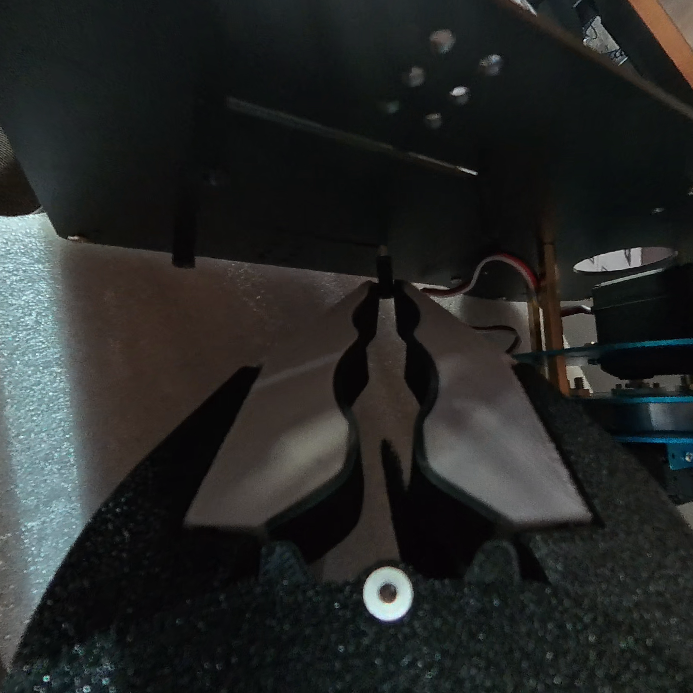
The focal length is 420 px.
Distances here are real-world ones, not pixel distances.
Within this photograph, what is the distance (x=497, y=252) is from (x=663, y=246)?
2.57 inches

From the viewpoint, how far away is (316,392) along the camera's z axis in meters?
0.090

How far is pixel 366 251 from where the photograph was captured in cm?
14.8

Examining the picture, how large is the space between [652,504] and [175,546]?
0.239ft

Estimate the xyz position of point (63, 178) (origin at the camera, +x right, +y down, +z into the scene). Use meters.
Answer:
(-0.064, -0.039, 0.102)

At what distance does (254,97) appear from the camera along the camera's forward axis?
0.074 m

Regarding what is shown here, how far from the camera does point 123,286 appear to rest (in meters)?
0.148

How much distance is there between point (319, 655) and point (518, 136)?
94 millimetres

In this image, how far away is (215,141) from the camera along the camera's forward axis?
0.282 ft

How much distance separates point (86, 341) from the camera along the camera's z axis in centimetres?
13.9

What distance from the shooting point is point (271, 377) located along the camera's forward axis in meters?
0.095

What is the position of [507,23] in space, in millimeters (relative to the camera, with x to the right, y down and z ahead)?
(24, -48, 57)

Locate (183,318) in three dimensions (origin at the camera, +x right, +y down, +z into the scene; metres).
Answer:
(-0.056, -0.011, 0.153)

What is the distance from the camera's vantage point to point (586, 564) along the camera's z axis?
0.056 meters

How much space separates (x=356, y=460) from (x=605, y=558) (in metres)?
0.041

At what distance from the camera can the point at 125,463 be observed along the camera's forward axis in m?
0.133

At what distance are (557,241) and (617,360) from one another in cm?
5.3
